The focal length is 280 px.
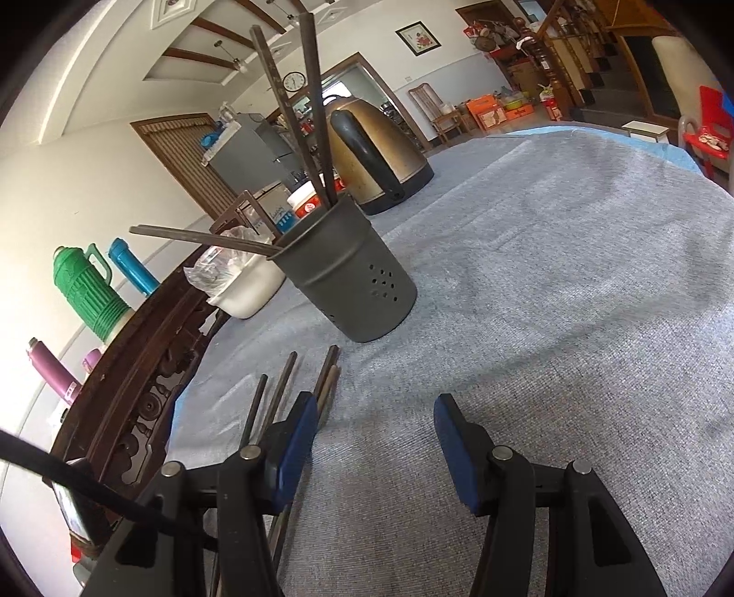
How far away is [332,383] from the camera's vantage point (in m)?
0.216

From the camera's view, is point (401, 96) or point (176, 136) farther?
point (401, 96)

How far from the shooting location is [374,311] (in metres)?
0.209

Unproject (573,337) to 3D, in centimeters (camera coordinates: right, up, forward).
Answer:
(10.4, -0.7, 11.8)

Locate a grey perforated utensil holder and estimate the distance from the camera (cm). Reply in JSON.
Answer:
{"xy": [350, 281], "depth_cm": 19.3}

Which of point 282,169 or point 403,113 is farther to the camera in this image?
point 403,113

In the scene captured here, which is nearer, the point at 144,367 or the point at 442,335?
the point at 442,335

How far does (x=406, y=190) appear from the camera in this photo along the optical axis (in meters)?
0.427

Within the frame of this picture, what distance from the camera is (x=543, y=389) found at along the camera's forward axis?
0.113 metres

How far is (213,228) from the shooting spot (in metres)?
1.512

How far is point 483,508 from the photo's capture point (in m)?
0.061

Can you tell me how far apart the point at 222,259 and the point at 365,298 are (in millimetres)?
382

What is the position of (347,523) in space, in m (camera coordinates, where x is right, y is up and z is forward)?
(-0.013, -0.107, 0.124)

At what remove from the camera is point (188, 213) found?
1941mm

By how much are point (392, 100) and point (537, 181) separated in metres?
4.505

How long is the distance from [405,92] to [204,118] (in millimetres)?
2956

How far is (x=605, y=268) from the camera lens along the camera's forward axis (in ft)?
0.414

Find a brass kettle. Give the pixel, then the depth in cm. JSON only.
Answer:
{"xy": [381, 161], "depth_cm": 36.1}

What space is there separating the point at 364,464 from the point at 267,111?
4942 mm
